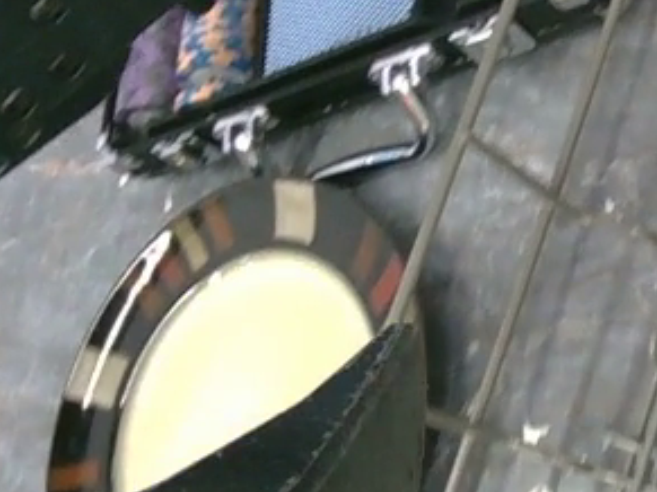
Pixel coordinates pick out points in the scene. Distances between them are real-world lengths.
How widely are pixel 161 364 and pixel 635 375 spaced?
0.245m

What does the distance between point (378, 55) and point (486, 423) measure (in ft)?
0.536

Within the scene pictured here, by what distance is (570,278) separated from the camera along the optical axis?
0.369 m

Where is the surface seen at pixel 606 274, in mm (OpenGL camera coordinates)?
(105, -11, -359)

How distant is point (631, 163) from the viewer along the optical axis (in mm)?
366

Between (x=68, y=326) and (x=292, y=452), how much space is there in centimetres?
50.2

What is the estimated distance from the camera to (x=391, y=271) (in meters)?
0.402

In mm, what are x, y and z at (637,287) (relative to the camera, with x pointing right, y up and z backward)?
(114, -16, -347)

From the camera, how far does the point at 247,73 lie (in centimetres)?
49.8

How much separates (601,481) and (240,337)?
7.65 inches

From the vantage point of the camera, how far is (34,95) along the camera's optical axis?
0.762ft

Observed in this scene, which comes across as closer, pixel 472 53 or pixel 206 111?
pixel 472 53

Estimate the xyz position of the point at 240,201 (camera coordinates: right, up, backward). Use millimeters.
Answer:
(-38, 21, -478)

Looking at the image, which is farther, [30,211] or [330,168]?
[30,211]

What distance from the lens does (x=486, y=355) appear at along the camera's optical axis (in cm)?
38.5

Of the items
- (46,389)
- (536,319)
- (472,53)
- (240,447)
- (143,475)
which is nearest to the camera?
(240,447)

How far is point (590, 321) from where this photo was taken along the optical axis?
1.171ft

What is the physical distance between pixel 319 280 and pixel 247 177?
9.7 centimetres

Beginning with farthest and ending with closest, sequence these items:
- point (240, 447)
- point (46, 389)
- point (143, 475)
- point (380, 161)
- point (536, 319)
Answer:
point (46, 389)
point (143, 475)
point (380, 161)
point (536, 319)
point (240, 447)

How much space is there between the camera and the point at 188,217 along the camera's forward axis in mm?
497

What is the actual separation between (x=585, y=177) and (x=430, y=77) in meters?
0.102

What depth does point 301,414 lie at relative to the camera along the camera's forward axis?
108 mm
